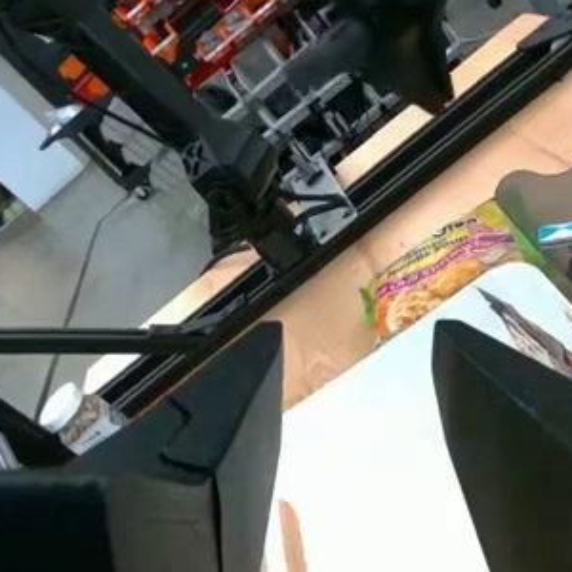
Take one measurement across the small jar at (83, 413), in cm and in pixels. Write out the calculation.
Physical size ≈ 4.8 cm
Opposite edges: (61, 441), (97, 397)
Size in the image = √((97 − 61)² + (441 − 397)²) = 57 px
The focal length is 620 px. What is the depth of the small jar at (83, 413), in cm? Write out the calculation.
Distance from the camera = focal length × physical size / size in the image = 620 × 4.8 / 57 = 52.2 cm
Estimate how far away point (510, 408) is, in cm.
7.5
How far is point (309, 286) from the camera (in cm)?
62.9
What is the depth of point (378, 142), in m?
0.748
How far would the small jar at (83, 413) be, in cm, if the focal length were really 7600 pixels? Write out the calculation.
Distance from the camera = focal length × physical size / size in the image = 7600 × 4.8 / 57 = 640.0 cm
